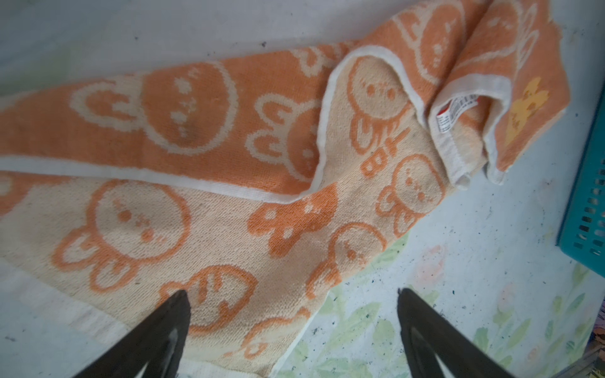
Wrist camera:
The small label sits 0.171 m from the gripper's fingertips.
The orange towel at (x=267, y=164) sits 0.075 m from the gripper's fingertips.
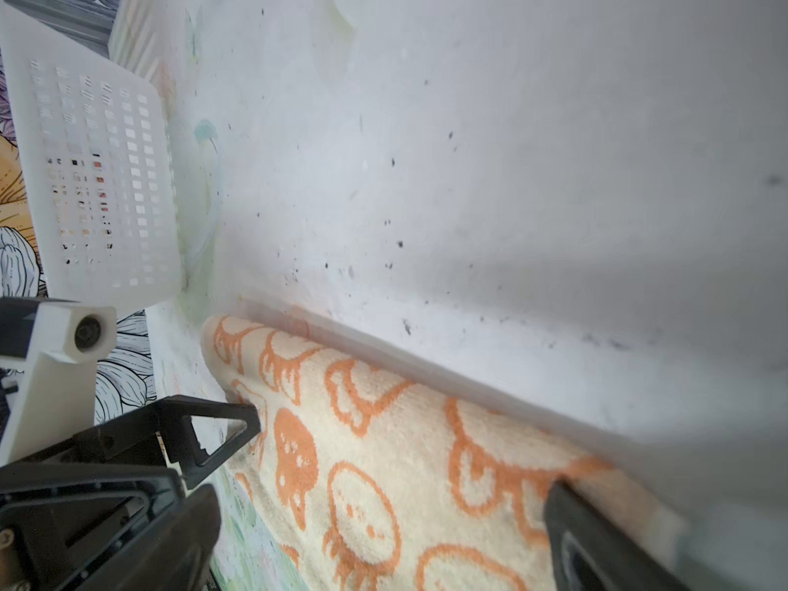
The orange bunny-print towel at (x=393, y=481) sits 0.039 m from the gripper's fingertips.
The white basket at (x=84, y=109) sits 0.366 m from the gripper's fingertips.
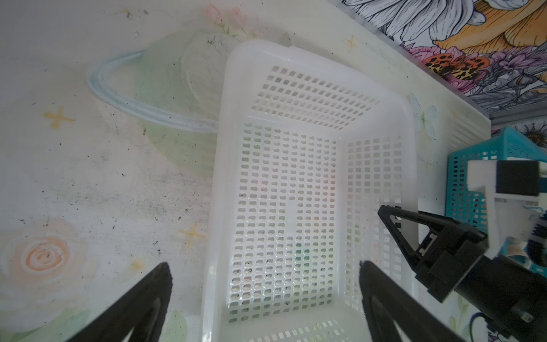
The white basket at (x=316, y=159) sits 0.256 m from the gripper's fingertips.
